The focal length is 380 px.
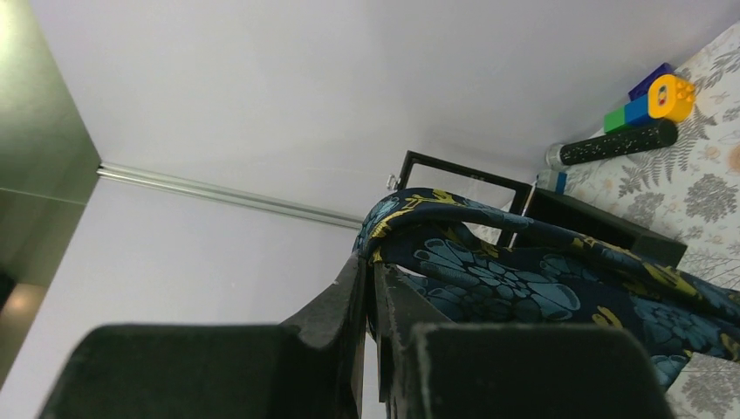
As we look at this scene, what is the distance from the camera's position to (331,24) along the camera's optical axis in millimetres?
540

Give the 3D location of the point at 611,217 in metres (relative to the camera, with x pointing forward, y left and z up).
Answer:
(0.541, -0.343, -0.006)

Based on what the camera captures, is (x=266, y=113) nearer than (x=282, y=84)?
No

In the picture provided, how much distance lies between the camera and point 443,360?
3.2cm

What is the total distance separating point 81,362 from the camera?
3.3 cm

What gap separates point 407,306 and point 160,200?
0.95 meters

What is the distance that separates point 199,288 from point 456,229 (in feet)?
2.68

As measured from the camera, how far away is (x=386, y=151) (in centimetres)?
77.4

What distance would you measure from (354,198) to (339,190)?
0.153 feet

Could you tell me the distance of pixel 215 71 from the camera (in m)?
0.63

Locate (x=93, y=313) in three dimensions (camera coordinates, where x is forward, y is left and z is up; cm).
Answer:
(77.6, 58.1, -20.8)

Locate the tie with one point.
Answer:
(489, 279)

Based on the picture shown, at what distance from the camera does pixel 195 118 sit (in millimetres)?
725

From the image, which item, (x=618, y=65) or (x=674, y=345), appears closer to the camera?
(x=674, y=345)

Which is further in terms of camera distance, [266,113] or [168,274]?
[168,274]

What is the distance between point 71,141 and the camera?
100.6cm

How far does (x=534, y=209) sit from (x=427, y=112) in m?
0.27

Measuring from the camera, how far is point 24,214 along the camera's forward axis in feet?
5.76
